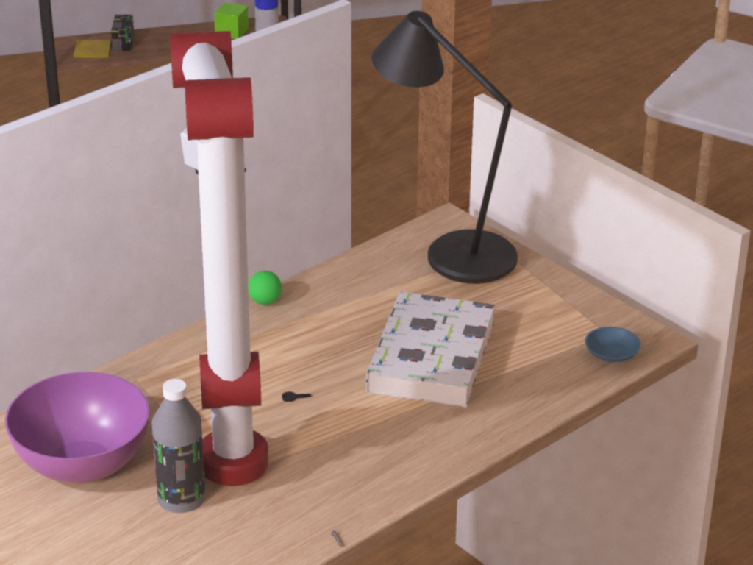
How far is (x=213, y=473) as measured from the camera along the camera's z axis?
8.538 feet

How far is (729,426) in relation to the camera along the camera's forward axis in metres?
4.06

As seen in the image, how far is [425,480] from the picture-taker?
8.620 ft

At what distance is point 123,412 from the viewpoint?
268.6 cm

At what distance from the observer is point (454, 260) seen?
3057 millimetres

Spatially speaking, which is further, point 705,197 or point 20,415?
point 705,197

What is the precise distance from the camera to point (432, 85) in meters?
4.03

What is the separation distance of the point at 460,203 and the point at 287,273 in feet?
2.65

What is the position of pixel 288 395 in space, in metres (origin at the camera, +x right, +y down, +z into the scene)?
(-0.129, 0.166, 2.778)

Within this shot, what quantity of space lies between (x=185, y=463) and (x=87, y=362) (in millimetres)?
732

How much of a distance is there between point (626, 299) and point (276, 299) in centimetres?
57.5

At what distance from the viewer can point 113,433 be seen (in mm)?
2686

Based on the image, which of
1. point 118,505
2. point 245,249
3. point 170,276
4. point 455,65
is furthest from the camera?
point 455,65

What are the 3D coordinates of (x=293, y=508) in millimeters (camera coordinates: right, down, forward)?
(-112, 307, 2574)

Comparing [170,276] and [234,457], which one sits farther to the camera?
[170,276]

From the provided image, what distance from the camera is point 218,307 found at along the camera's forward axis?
8.057ft

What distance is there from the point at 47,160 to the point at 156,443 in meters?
0.64

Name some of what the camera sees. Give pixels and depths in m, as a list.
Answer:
- key (293, 396): 2.777 m
- bottle (178, 451): 2.506 m
